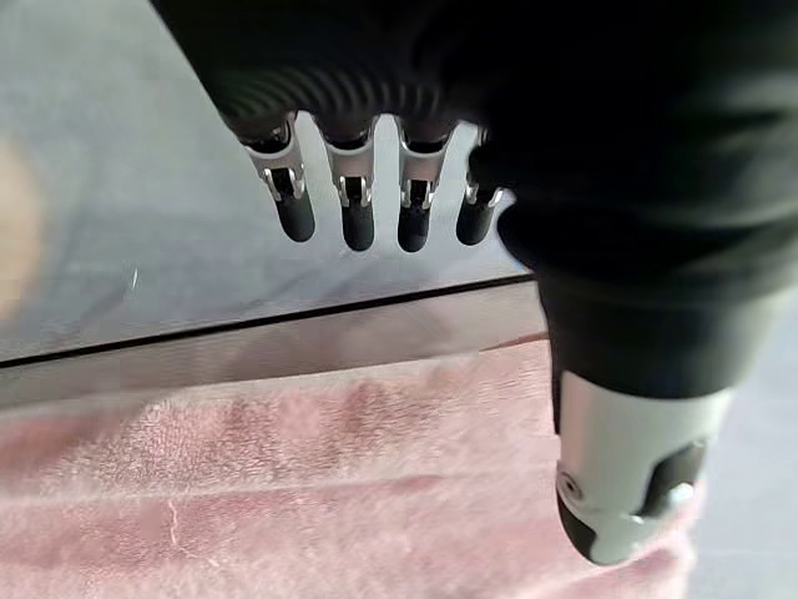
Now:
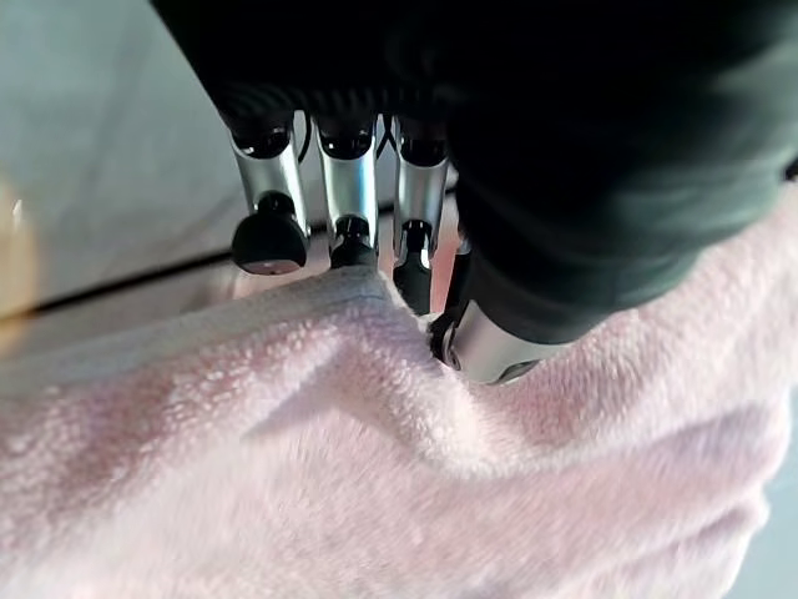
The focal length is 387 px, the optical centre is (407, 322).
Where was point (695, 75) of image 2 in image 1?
on the gripper
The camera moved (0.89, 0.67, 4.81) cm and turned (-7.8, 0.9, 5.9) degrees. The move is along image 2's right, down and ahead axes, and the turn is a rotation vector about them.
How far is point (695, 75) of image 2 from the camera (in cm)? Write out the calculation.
Same point in image 1: it moves with the camera, so can't triangulate
Depth ≈ 5.0 cm
